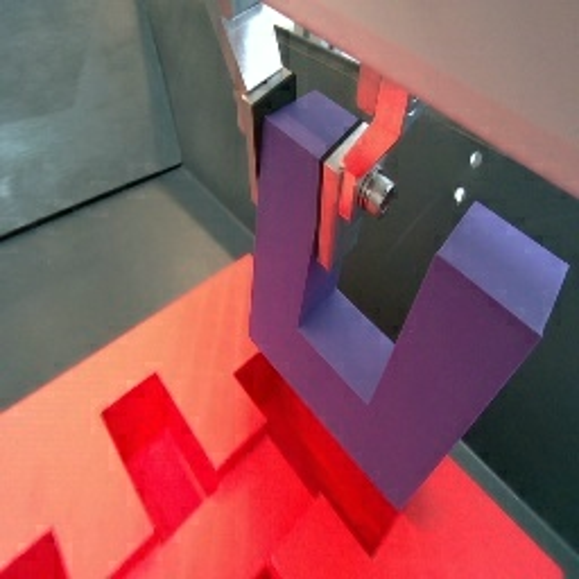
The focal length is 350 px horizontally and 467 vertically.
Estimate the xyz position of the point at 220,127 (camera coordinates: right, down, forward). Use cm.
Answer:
(-7.0, -13.5, 39.3)

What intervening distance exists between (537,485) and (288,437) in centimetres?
16.3

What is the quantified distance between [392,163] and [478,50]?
21.1 cm

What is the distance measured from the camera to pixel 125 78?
0.427 metres

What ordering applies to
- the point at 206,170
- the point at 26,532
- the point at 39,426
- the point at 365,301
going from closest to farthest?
the point at 26,532 < the point at 39,426 < the point at 365,301 < the point at 206,170

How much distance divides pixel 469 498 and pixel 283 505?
9.4cm

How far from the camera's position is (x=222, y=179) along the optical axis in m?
0.401

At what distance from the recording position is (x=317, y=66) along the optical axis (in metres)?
0.295

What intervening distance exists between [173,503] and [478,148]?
25.3 cm

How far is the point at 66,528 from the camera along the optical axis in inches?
6.19

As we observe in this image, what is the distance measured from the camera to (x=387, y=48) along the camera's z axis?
0.074 meters

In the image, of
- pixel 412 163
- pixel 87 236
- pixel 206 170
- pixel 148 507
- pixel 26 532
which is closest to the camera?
pixel 26 532

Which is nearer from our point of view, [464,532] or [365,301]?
[464,532]

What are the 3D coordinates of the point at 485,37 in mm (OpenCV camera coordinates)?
(35, -33, 61)

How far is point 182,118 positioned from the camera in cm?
43.8

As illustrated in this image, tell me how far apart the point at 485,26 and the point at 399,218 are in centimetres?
21.4

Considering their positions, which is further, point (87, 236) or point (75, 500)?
point (87, 236)

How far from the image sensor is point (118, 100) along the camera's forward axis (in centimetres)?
42.0

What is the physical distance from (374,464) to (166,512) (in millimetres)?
128

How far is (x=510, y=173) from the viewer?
0.215m

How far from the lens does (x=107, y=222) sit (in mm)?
375

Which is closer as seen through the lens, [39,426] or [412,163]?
[39,426]

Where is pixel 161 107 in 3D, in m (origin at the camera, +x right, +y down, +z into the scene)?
(-0.155, -0.174, 0.447)
